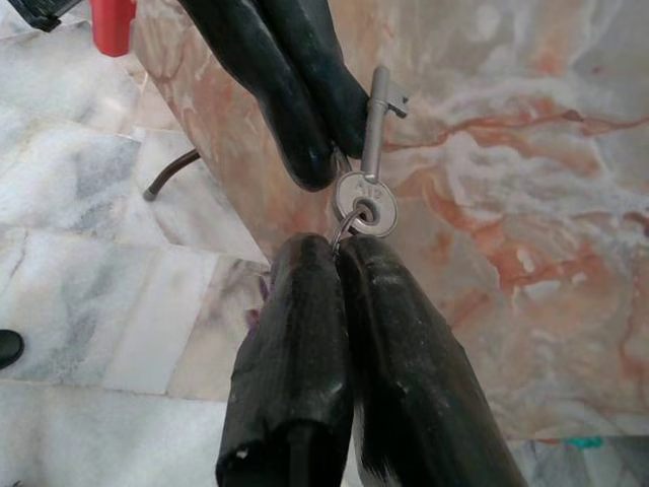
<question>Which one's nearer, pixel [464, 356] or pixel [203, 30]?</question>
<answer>Pixel [464, 356]</answer>
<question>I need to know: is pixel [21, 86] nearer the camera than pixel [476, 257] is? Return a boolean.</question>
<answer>False</answer>
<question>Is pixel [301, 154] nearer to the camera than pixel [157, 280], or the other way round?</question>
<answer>Pixel [301, 154]</answer>
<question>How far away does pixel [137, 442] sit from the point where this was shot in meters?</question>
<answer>0.716 metres</answer>
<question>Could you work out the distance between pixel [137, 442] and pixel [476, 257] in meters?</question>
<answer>0.672 metres</answer>
